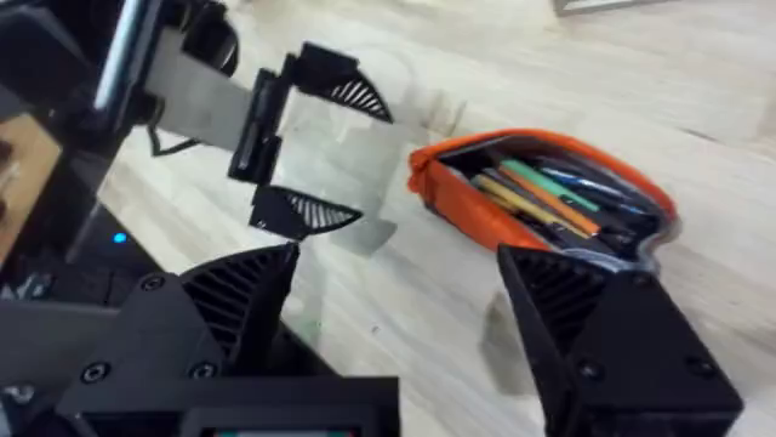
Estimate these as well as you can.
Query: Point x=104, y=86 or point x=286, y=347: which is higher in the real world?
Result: It's point x=104, y=86.
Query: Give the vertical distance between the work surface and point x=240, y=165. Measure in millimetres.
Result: Its height is 167 millimeters.
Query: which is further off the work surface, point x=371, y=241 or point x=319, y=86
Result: Point x=319, y=86 is higher.
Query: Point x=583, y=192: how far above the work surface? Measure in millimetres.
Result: Its height is 33 millimeters.
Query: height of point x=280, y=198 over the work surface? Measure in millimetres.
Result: Its height is 137 millimeters.
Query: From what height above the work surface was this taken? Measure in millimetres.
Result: It's 429 millimeters up.
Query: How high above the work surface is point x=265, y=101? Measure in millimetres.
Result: It's 174 millimeters up.
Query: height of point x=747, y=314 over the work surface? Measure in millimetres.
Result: It's 0 millimeters up.
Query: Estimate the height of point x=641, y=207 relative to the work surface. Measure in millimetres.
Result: Its height is 32 millimeters.
